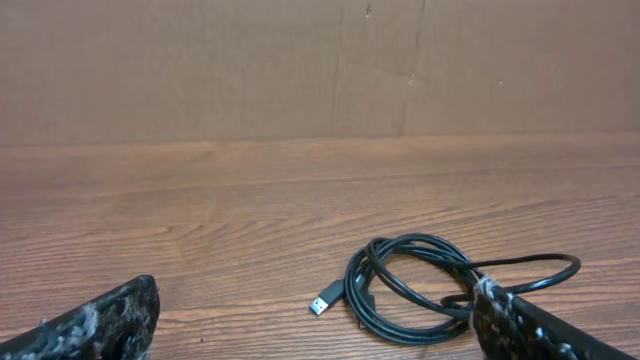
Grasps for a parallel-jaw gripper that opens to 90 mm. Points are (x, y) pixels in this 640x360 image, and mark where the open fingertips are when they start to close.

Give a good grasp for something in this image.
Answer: [[542, 270], [543, 307]]

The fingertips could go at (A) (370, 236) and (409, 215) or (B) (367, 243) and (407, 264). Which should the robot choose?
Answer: B

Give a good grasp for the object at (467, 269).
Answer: [[398, 230], [430, 277]]

